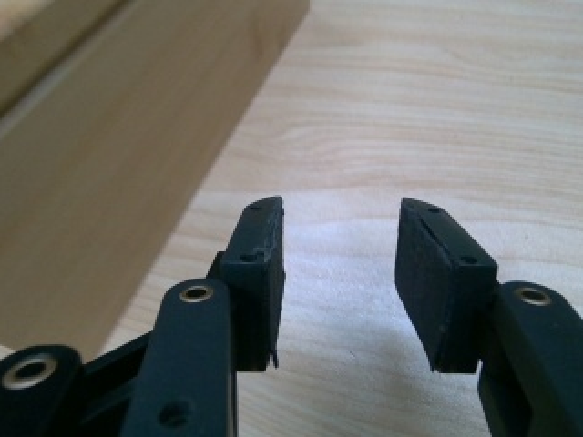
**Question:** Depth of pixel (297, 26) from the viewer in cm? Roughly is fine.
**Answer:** 23

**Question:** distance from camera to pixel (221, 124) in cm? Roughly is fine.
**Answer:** 18

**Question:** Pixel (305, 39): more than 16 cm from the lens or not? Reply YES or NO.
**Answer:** YES

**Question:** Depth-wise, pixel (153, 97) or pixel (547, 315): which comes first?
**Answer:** pixel (547, 315)

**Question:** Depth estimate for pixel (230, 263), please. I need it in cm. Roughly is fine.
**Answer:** 7

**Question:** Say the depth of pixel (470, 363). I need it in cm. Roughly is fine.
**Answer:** 7

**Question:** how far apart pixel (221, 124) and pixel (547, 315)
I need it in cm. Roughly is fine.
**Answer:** 15

